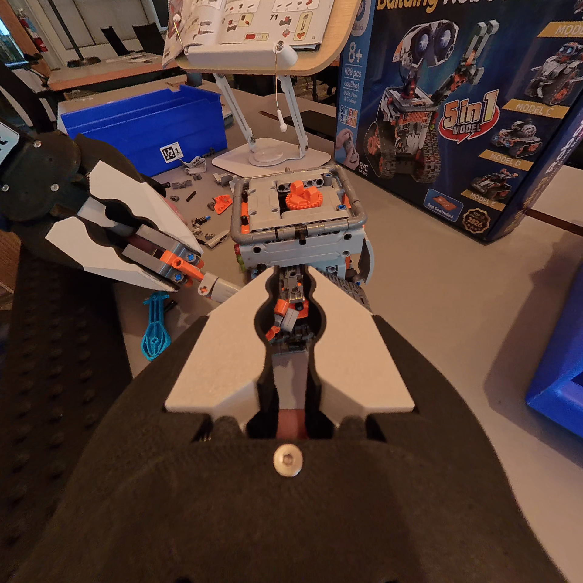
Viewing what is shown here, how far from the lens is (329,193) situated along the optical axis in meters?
0.196

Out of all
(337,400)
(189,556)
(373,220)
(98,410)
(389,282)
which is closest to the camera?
(189,556)

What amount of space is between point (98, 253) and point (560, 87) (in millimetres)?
378

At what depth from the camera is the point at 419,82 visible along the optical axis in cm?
28.8

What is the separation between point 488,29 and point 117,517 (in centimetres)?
38.9

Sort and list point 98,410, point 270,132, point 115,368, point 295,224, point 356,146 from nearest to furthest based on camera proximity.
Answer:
1. point 295,224
2. point 98,410
3. point 115,368
4. point 356,146
5. point 270,132

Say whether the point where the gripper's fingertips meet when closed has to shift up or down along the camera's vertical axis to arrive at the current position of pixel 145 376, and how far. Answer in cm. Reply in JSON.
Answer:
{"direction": "down", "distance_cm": 3.9}

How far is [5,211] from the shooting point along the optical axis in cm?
17.8

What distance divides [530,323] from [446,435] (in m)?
0.251

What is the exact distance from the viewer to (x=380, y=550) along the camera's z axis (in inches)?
1.53

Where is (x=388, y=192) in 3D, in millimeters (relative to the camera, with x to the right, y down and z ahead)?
(156, -159, 394)

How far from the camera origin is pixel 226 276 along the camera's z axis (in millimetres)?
306

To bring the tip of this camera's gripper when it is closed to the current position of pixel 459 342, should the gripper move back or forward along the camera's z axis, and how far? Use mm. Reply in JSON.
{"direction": "forward", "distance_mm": 70}

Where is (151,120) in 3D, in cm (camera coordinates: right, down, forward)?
(-26.3, -32.2, 46.0)

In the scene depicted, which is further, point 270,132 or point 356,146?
point 270,132

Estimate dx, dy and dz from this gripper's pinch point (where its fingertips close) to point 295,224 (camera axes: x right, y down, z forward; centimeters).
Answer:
(0.3, -3.2, 1.6)

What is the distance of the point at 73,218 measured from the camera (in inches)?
6.87

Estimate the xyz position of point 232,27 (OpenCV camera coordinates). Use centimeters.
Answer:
(-8.6, -38.4, 35.6)

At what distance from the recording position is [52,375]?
217 mm

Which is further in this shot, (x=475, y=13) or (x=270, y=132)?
(x=270, y=132)

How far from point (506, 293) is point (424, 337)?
0.349 ft

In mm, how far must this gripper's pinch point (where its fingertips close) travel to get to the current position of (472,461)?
119

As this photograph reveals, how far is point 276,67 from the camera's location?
340mm

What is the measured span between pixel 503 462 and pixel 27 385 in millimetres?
379

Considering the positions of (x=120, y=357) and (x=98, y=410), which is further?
(x=120, y=357)

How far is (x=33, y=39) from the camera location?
3080 mm

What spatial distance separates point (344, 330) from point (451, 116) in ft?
1.057
